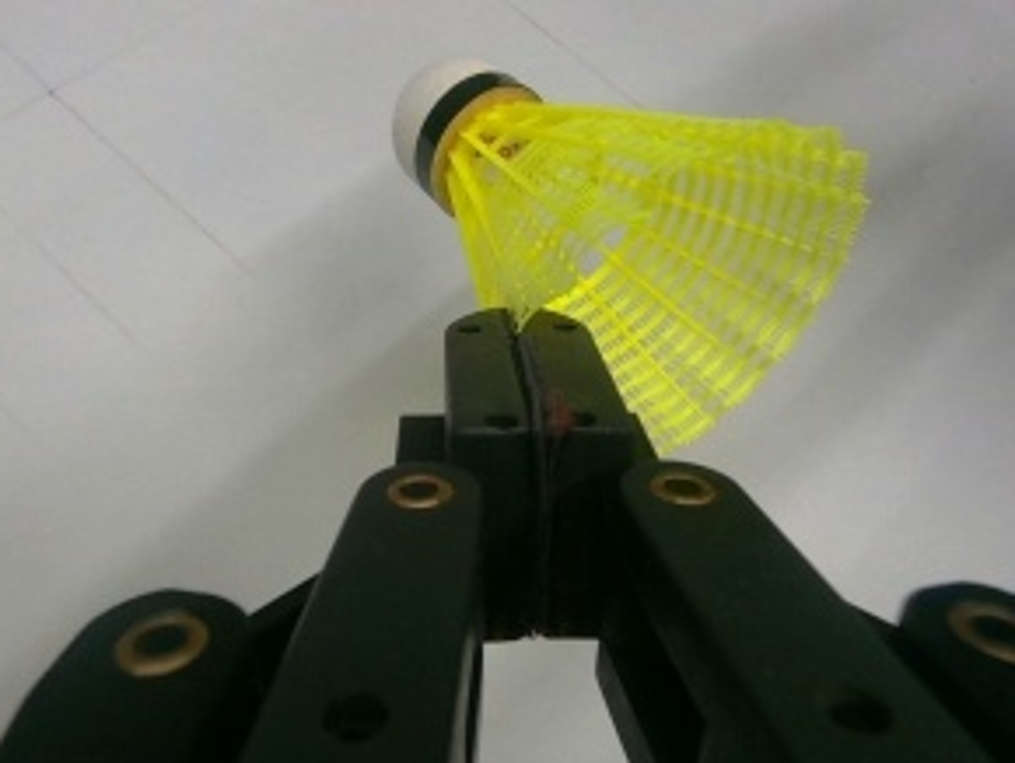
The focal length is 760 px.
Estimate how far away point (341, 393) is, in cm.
17.7
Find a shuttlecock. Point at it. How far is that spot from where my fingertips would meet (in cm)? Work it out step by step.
Where the fingertips would meet: pixel (503, 387), depth ≈ 10.8 cm
Shuttlecock: pixel (656, 229), depth ≈ 12.0 cm
Ahead = object depth - fingertip depth = 12.0 - 10.8 = 1.2 cm
Right of the fingertips ≈ 2.5 cm
Down from the fingertips ≈ -2.6 cm
Total distance = √(ahead² + right² + down²) = √(1.2² + 2.5² + (-2.6)²) = 3.8 cm
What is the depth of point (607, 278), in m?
0.127
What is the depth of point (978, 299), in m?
0.216
